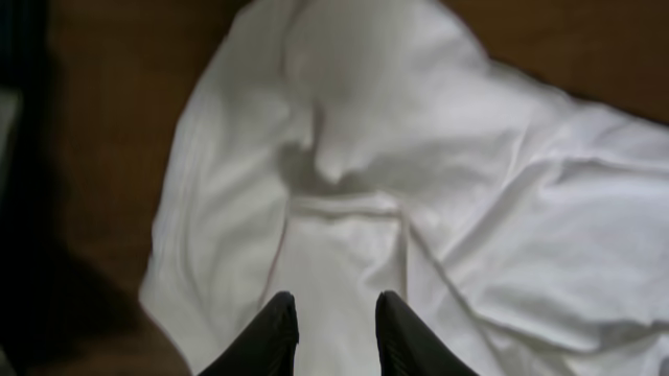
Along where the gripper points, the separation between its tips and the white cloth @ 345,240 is 9 centimeters.
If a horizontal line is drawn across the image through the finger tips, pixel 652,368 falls below it.
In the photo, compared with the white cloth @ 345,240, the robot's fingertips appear lower.
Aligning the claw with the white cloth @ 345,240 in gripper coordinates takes 1 centimeter to the right and 4 centimeters down.
